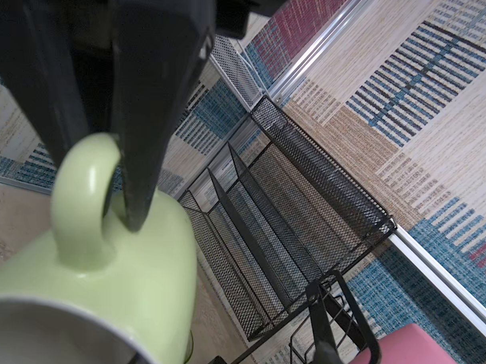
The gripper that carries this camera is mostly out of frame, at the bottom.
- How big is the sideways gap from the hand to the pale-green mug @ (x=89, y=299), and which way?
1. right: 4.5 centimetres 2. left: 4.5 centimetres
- 2
